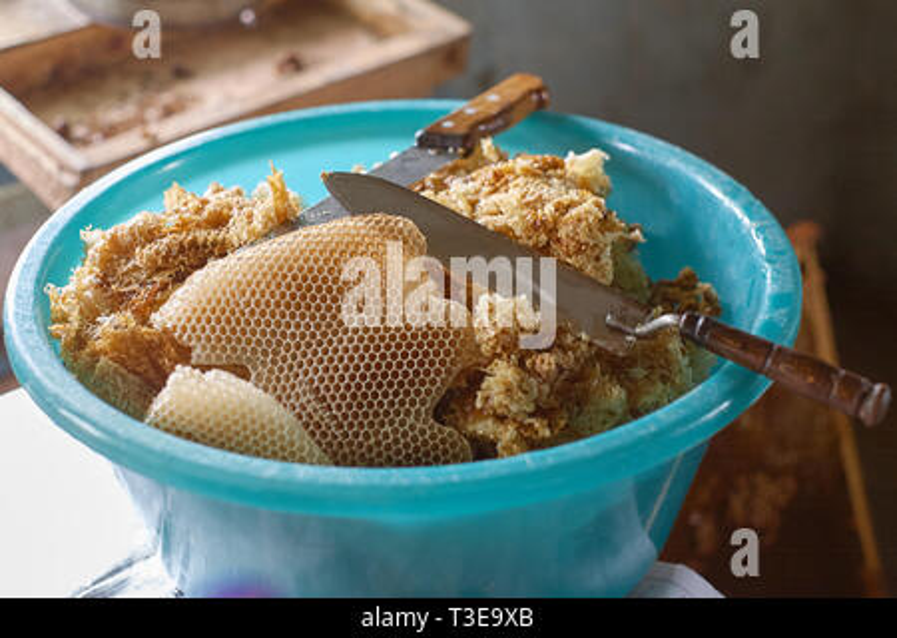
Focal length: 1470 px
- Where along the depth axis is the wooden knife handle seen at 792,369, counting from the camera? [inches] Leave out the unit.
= 25.6
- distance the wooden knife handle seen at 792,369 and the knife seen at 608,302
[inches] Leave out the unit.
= 4.1
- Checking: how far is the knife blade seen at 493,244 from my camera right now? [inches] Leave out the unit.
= 28.9
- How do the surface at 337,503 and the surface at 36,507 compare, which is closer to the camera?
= surface at 337,503
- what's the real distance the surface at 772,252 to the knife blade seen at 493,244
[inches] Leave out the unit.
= 5.9
